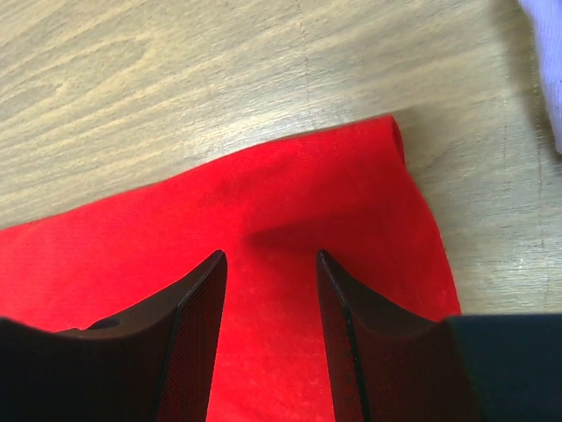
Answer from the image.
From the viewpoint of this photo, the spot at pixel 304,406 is 174mm away.
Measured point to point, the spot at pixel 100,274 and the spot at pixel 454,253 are 199mm apart.
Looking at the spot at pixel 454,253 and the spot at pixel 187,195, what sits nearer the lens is the spot at pixel 454,253.
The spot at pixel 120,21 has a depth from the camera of 158mm.
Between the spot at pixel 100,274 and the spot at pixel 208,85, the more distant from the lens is the spot at pixel 100,274.
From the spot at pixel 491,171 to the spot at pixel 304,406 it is 140mm.
